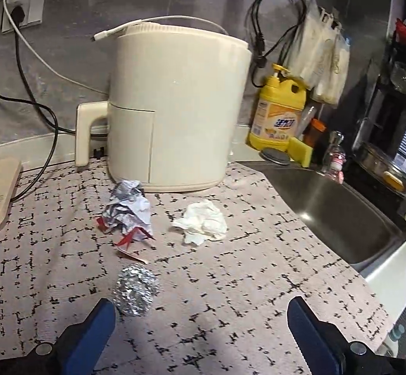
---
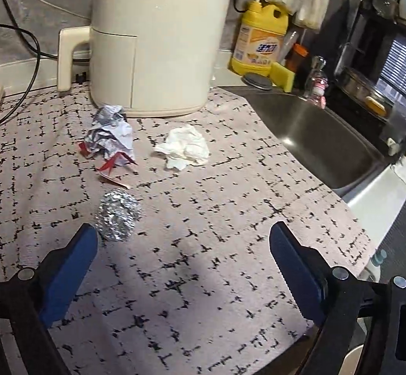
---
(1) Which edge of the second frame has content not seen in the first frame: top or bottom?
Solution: bottom
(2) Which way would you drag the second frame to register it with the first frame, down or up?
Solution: down
